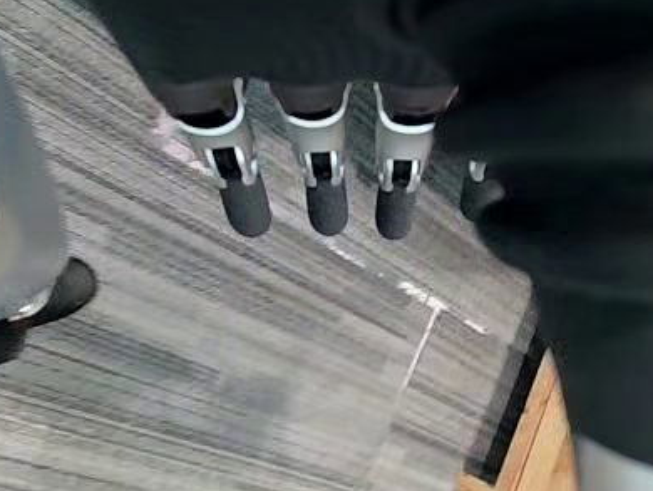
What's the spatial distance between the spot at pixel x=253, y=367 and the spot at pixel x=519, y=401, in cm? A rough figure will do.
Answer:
51
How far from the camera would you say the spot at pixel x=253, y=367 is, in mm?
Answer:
664
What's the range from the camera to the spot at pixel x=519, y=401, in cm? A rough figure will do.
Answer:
88
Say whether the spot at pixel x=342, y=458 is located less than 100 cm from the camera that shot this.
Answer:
yes
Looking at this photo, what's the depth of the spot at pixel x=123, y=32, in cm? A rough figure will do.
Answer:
9
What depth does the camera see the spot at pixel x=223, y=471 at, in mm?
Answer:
658
